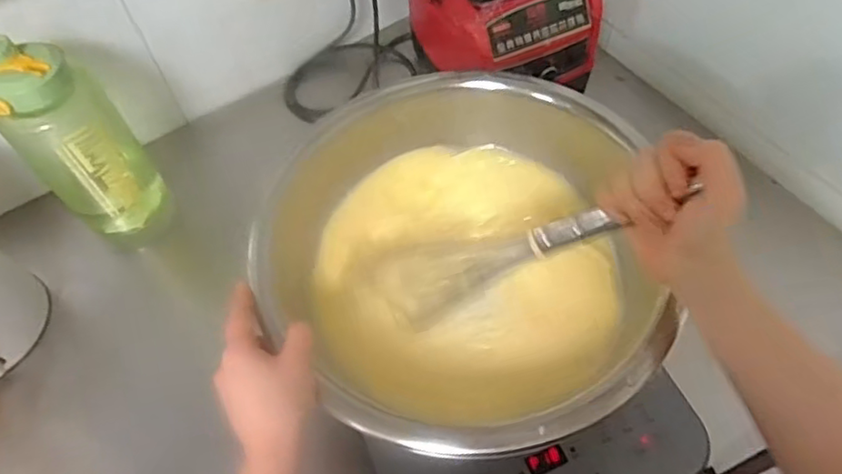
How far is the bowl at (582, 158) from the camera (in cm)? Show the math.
Endpoints: (256, 304), (677, 304)
Physical span: about 41.5 cm
Apparent span = 677 - 256 = 421 px
Focal length: about 610 px
Depth = focal length * physical span / apparent span = 610 * 41.5 / 421 = 60.1 cm
